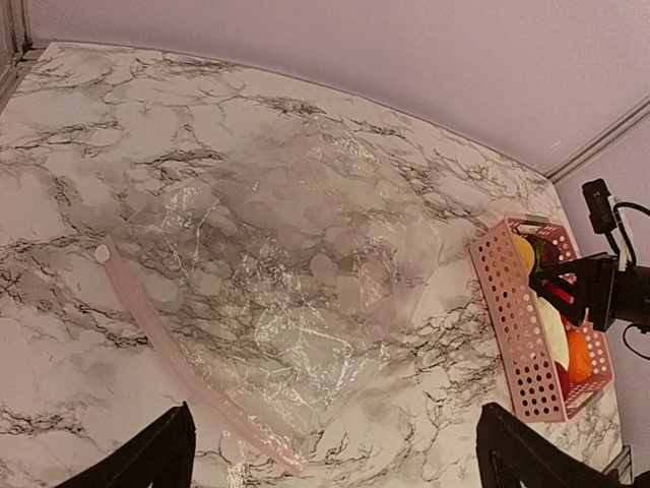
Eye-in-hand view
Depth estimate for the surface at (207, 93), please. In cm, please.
About 40 cm.

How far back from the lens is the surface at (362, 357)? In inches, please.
About 13 in.

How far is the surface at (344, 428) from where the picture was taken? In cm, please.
About 29 cm.

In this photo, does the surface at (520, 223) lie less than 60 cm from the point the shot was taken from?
Yes.

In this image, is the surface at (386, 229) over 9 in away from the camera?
Yes.

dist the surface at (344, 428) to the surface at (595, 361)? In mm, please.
About 452 mm.

